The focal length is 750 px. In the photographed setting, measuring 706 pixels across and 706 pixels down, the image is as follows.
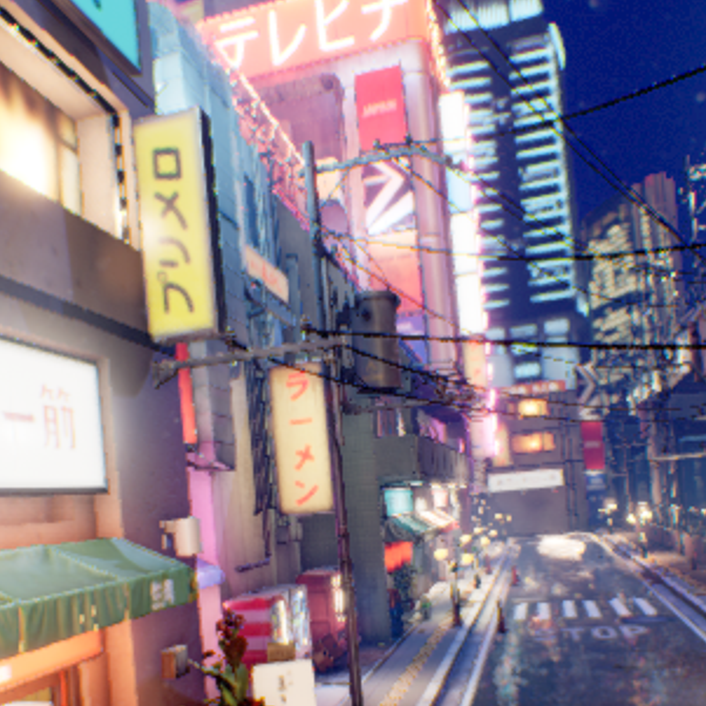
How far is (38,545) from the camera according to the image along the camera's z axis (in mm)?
6183

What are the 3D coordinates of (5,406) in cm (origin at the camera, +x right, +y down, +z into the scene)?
(-291, 48, 626)

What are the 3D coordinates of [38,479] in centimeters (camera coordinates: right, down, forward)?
(-277, 114, 647)

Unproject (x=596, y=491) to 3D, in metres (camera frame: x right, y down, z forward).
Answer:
(20.87, 12.12, 63.61)

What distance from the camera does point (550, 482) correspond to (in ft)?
207

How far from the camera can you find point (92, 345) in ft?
24.7

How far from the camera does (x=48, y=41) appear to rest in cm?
789

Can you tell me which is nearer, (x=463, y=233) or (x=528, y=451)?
(x=463, y=233)

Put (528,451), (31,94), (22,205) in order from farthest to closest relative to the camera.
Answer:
(528,451) > (31,94) > (22,205)

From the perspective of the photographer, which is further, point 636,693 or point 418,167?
point 418,167

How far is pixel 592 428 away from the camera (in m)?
64.8

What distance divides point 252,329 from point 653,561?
23977 mm

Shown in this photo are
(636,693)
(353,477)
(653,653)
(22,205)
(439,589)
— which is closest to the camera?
(22,205)

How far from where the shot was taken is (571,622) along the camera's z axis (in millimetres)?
20393

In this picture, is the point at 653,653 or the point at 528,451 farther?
the point at 528,451

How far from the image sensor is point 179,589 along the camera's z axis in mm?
6815

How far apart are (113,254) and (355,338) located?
5.43 metres

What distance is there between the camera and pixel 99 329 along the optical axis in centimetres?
773

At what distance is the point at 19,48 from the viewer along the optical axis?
794 centimetres

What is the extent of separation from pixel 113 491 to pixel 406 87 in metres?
41.0

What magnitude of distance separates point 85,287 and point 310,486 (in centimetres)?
957

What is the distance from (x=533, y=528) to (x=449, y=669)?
1978 inches

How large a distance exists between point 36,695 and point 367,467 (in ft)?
44.7
